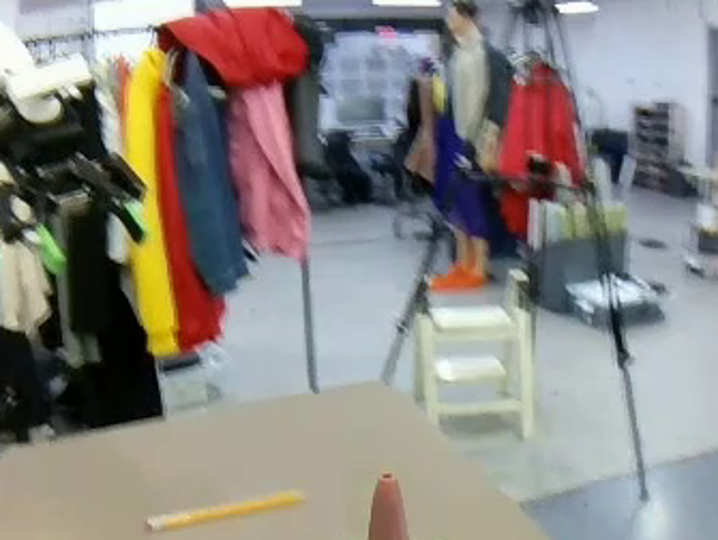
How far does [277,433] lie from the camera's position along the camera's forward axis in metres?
1.018

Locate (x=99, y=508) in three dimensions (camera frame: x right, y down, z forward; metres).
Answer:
(-0.305, 0.270, 0.842)

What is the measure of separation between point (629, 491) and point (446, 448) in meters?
1.874

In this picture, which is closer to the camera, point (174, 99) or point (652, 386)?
point (174, 99)

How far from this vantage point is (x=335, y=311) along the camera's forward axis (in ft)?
15.152

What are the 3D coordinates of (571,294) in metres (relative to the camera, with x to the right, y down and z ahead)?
(1.223, 0.125, 4.396)

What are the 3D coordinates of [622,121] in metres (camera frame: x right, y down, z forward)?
(2.205, -1.307, 6.288)

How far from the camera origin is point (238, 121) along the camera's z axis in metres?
2.166

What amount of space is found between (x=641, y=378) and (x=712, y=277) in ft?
6.906

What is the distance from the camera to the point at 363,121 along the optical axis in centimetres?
608.6

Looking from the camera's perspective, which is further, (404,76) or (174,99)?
(404,76)

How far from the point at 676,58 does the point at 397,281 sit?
3.229 m

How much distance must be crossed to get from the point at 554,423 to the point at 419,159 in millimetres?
3001

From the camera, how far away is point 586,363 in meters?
3.706

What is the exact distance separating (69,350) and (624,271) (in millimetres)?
3897

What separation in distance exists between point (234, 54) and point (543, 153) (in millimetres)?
2391

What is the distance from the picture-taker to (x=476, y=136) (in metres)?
4.665

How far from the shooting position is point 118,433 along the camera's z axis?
3.379 ft

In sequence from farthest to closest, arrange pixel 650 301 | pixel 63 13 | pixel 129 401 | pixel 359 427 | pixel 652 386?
pixel 63 13, pixel 650 301, pixel 652 386, pixel 129 401, pixel 359 427

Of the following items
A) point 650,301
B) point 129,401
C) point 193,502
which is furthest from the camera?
point 650,301

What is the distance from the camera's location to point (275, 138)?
2.180 m

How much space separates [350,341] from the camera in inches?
159.52

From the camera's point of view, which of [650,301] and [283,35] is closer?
[283,35]
